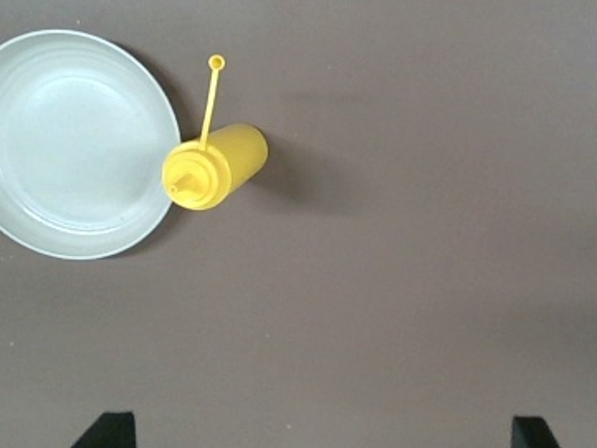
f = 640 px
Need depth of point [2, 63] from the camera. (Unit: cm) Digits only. 57.0
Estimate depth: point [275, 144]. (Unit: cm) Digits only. 57.0
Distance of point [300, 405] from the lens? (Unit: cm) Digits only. 63.0
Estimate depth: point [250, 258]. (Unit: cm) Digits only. 59.9
